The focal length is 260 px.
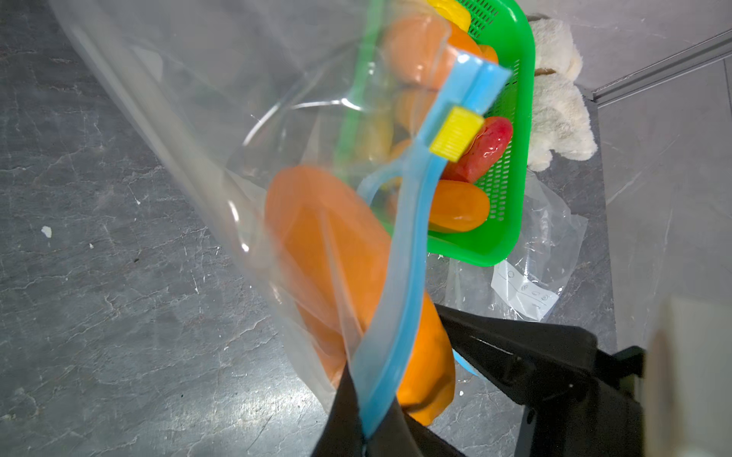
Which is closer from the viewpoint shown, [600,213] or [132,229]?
[132,229]

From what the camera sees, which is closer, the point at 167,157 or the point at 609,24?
the point at 167,157

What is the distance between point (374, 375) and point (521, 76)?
0.466m

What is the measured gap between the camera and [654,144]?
23.16 inches

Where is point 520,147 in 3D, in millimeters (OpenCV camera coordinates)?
(222, -95, 366)

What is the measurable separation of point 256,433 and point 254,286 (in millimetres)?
154

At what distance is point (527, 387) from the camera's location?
12.3 cm

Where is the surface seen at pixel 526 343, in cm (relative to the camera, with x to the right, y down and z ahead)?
(7.6, 5.5, 12.1)

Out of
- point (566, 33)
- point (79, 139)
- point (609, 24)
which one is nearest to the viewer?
point (79, 139)

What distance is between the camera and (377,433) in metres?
0.061

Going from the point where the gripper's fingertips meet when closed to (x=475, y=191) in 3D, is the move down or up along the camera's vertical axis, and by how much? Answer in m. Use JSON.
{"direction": "up", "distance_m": 0.084}

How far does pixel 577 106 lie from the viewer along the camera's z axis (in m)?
0.398

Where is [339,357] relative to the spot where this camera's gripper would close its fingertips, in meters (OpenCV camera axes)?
(-0.010, -0.002, 0.000)

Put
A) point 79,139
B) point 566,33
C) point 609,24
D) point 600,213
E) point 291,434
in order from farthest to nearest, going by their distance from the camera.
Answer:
point 600,213 > point 609,24 > point 566,33 > point 291,434 > point 79,139

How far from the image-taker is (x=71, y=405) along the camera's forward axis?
0.234 m

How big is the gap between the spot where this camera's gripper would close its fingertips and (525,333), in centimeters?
8.3

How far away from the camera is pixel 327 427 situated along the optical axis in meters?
0.062

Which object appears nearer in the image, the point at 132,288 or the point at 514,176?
the point at 132,288

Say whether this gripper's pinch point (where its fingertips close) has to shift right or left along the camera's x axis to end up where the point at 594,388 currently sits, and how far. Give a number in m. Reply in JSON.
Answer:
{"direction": "right", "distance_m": 0.084}

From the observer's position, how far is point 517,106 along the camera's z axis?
1.253 ft

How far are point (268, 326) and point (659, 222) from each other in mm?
836

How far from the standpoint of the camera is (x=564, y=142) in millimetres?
382

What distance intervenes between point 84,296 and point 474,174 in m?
0.459

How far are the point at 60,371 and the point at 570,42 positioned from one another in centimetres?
76.1

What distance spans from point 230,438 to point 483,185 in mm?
442

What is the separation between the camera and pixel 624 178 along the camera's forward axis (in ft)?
2.074

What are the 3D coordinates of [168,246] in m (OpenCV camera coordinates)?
(-0.209, 0.028, 0.271)
